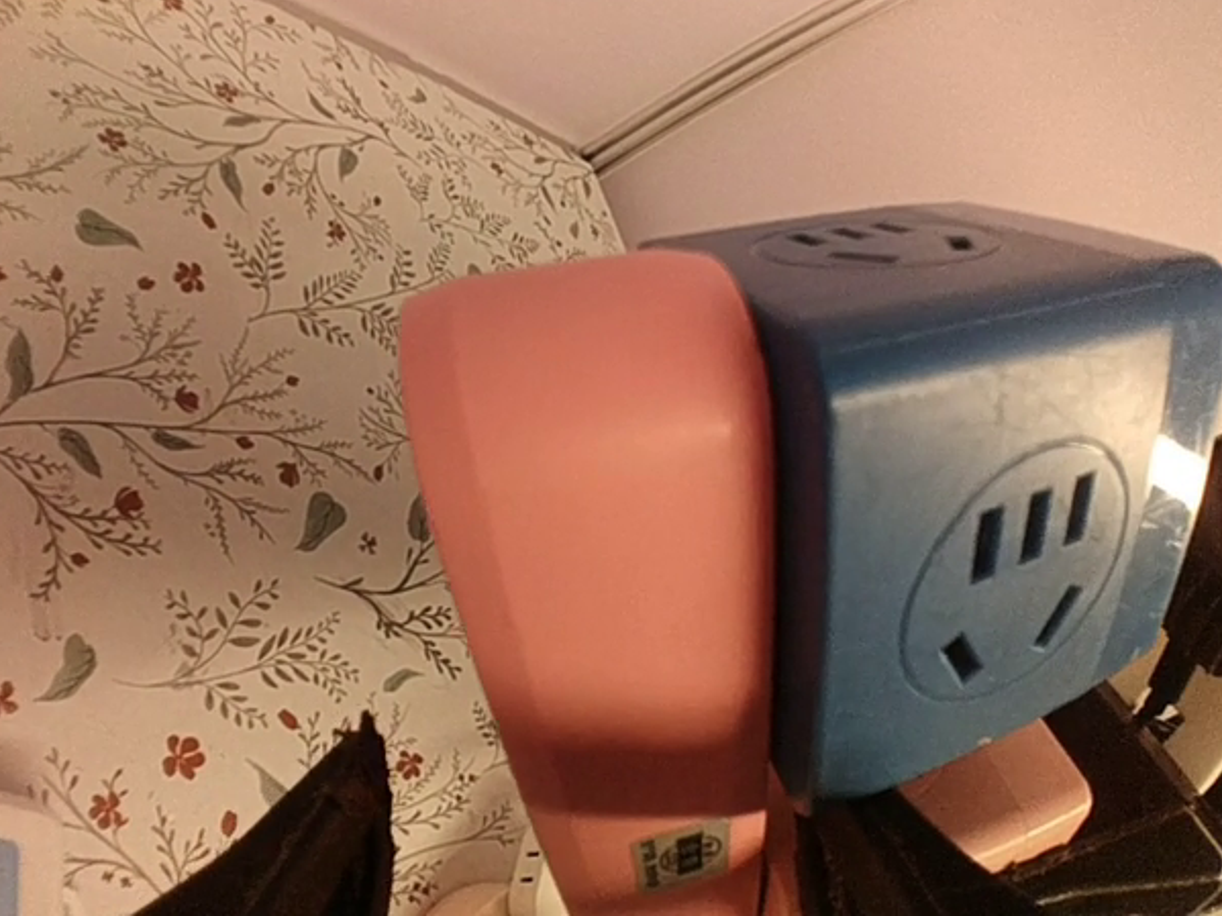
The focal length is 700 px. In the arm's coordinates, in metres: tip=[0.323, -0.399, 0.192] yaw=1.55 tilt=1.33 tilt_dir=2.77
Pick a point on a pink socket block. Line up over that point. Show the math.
Pink socket block: at (586, 396)
Where the gripper would land: (593, 768)
Gap right in the picture ≈ -0.054 m
Gap up in the picture ≈ 0.013 m
Picture right, in the arm's axes = (cos(yaw), sin(yaw)) = (cos(1.55), sin(1.55)) = (0.021, 1.000)
Picture up, in the arm's axes = (-sin(yaw), cos(yaw)) = (-1.000, 0.021)
Move = gap right × picture right + gap up × picture up = -0.054 × (0.021, 1.000) + 0.013 × (-1.000, 0.021) = (-0.014, -0.054) m
Goal = tip + move = (0.323, -0.399) + (-0.014, -0.054) = (0.309, -0.453) m
Length of the move = √((-0.014)² + (-0.054)²) = 0.056 m
Lined up to begin with (within 0.02 m)? 0.056 ≥ 0.02, so no
